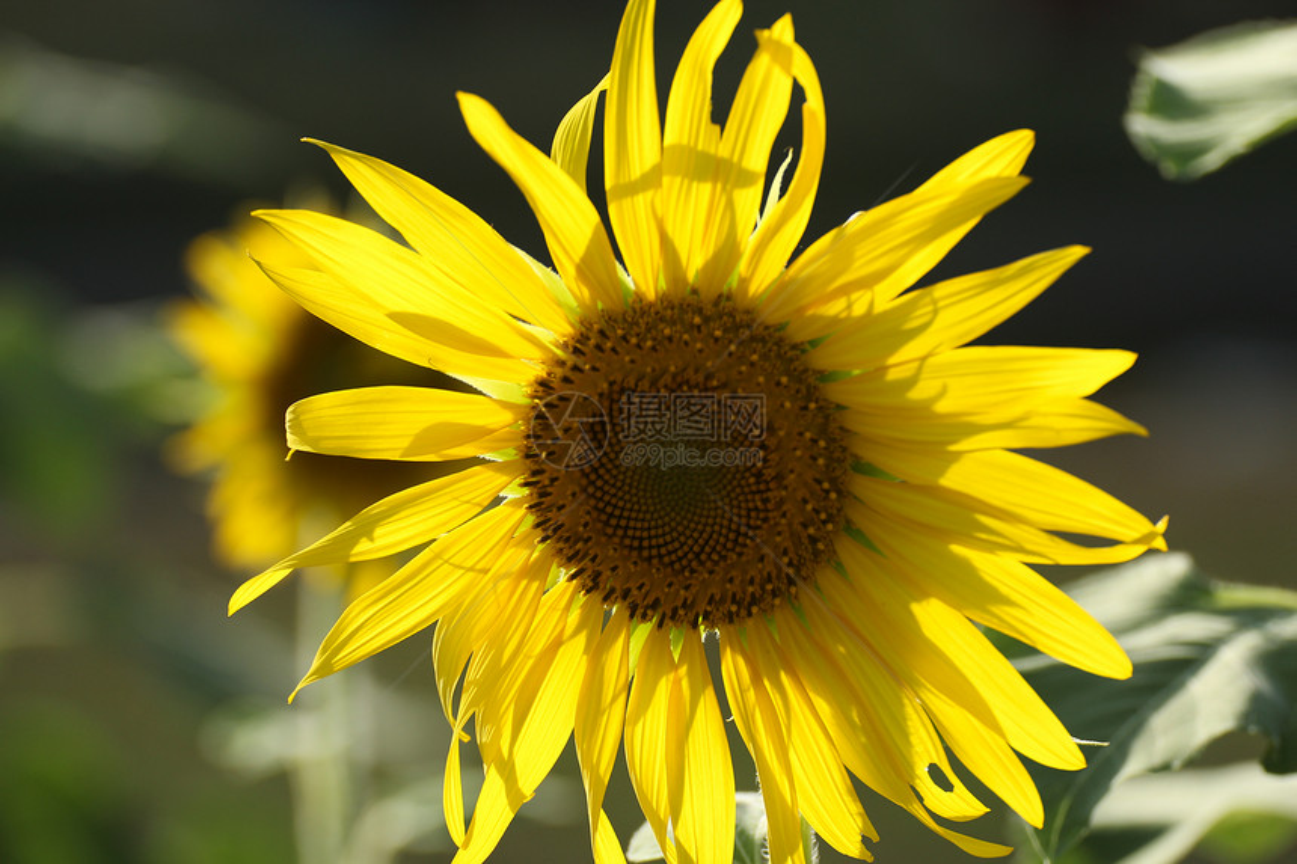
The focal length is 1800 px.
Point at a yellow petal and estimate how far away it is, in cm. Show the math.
Pixel: (971, 523)
Edges: (851, 490), (1140, 554)
Size in the image = √((1140 − 851)² + (554 − 490)²) = 296 px
Physical size ≈ 6.9 cm
Distance from the camera = focal length × physical size ÷ size in the image = 1800 × 6.9 ÷ 296 = 42.0 cm
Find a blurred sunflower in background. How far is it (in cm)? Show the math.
Pixel: (258, 398)
Edges: (231, 226), (297, 543)
Size in the image = √((297 − 231)² + (543 − 226)²) = 324 px
Physical size ≈ 12.3 cm
Distance from the camera = focal length × physical size ÷ size in the image = 1800 × 12.3 ÷ 324 = 68.3 cm
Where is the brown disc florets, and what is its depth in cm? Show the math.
Pixel: (683, 463)
Edges: (590, 315), (774, 605)
Size in the image = √((774 − 590)² + (605 − 315)²) = 343 px
Physical size ≈ 8.5 cm
Distance from the camera = focal length × physical size ÷ size in the image = 1800 × 8.5 ÷ 343 = 44.6 cm
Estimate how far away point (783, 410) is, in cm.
43.7
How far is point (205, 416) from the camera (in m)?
0.691
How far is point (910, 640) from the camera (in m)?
0.433
